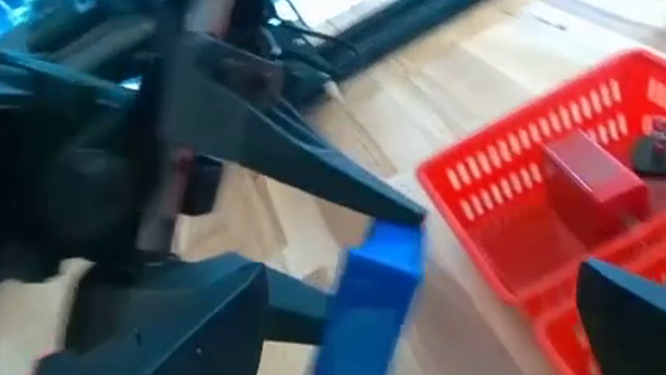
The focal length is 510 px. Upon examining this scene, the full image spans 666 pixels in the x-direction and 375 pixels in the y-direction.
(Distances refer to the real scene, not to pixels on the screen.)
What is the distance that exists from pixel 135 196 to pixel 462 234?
6.00 inches

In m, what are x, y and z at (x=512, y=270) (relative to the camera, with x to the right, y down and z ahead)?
(0.104, 0.048, 0.283)

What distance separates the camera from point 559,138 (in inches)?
10.79

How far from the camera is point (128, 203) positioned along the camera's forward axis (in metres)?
0.159

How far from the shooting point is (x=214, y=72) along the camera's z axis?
0.477ft

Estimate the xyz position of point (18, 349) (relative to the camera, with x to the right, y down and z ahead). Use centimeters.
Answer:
(-26.2, 13.6, 44.8)

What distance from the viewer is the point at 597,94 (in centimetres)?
29.4

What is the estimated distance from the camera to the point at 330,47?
556 mm

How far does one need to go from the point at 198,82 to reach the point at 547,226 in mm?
229

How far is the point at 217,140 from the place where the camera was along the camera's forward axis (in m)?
0.146

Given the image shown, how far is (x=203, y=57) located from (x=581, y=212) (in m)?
0.210

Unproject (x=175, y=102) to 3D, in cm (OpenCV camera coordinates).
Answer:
(-4.2, -2.3, 14.2)

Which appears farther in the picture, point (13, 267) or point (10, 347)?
point (10, 347)

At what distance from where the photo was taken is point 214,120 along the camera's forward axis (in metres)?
0.145

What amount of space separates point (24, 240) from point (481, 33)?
0.442 m

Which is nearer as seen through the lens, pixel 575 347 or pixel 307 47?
pixel 575 347

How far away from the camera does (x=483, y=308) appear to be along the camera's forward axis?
0.279m

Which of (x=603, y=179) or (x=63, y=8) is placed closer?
(x=603, y=179)

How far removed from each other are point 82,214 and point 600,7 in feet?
1.494

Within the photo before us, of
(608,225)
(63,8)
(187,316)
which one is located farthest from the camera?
(63,8)

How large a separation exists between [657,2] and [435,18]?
8.31 inches

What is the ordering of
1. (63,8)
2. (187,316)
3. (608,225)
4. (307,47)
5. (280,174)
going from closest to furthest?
(187,316) < (280,174) < (608,225) < (307,47) < (63,8)

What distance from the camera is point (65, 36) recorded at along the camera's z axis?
2.895 ft
